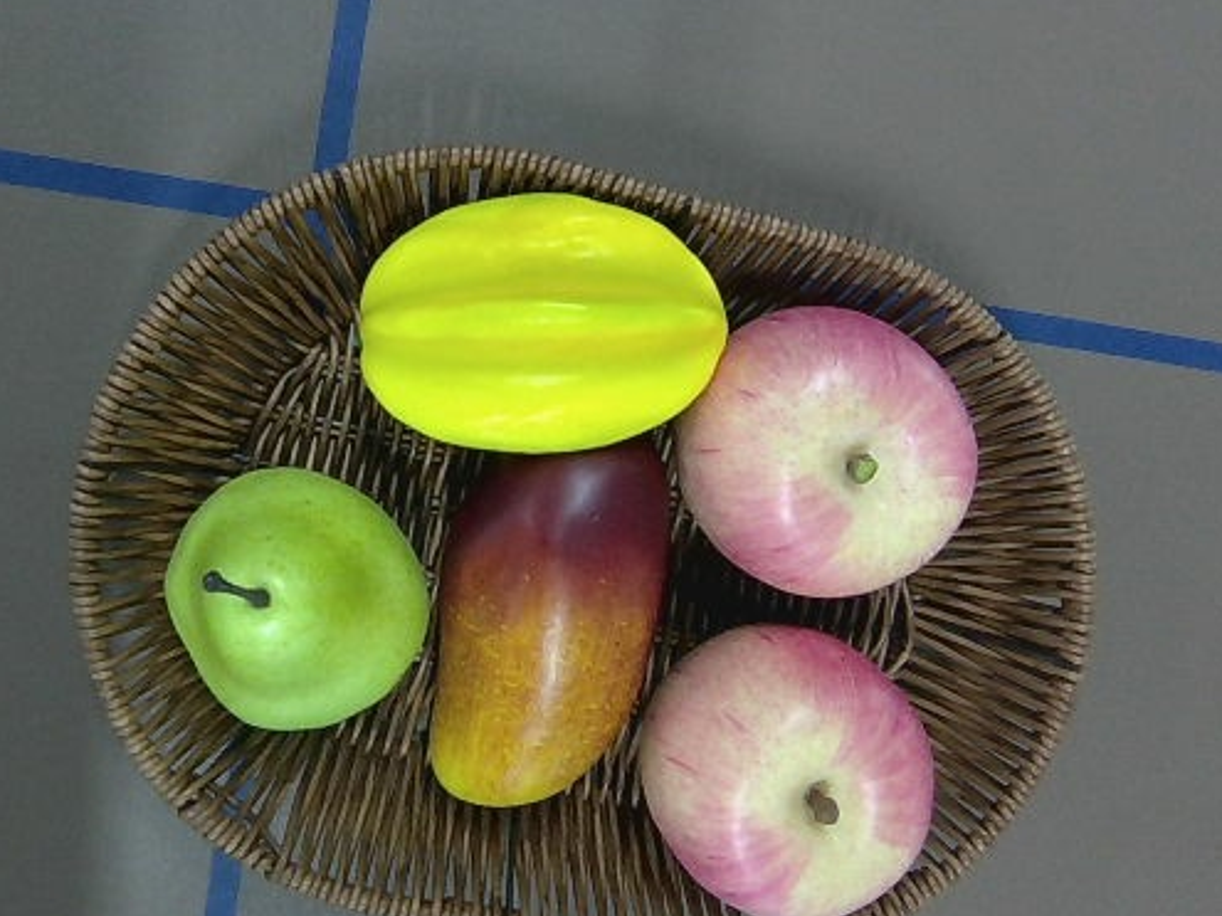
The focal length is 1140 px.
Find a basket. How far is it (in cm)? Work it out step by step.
Location: (233, 378)
Opposite edges: (87, 438), (1071, 693)
Size in pixels = sqrt((1071 - 87)^2 + (693 - 438)^2) = 1017 px
Actual size ≈ 30.0 cm
Depth = focal length * actual size / size in pixels = 1140 * 30.0 / 1017 = 33.6 cm
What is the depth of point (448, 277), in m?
0.312
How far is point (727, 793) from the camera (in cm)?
30.9
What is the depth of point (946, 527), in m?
0.312
